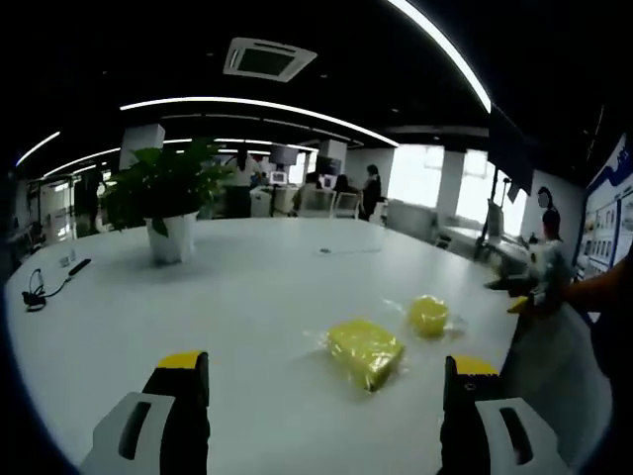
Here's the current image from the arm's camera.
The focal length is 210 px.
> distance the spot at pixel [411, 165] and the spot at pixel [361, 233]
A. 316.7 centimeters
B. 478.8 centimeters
B
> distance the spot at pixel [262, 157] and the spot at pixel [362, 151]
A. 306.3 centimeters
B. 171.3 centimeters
A
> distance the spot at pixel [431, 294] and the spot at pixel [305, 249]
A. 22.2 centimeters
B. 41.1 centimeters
B
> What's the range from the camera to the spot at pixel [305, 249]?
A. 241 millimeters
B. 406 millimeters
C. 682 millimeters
C
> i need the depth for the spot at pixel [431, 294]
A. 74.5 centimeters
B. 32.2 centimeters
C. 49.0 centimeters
C
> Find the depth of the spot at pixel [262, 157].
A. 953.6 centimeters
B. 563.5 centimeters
B
